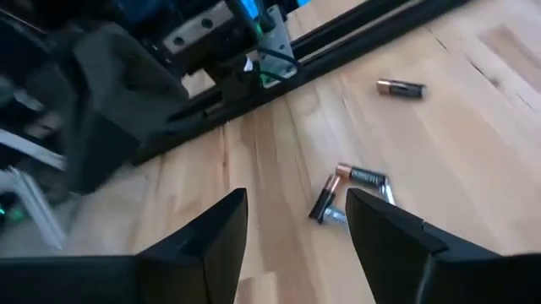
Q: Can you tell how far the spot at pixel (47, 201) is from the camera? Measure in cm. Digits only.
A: 43.6
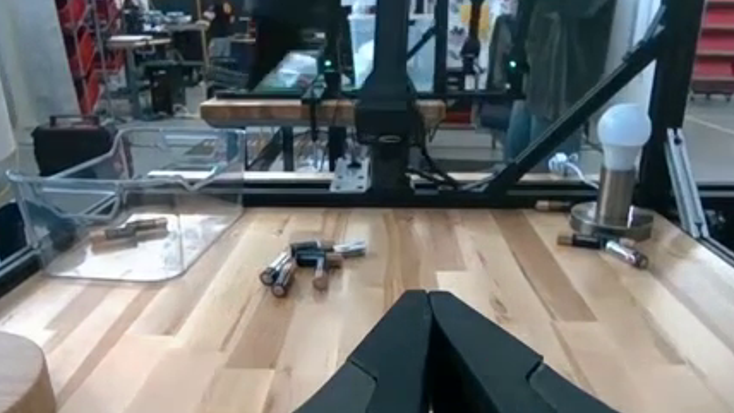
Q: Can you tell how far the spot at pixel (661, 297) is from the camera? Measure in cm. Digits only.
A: 51.4
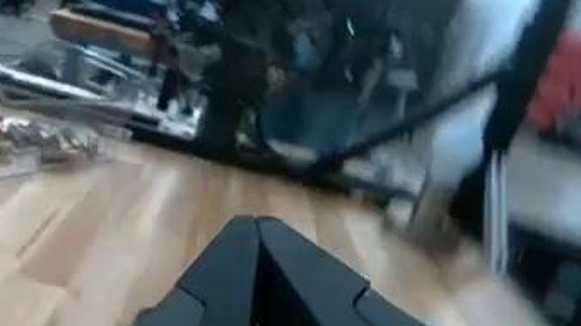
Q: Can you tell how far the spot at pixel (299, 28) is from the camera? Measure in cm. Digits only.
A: 63.8
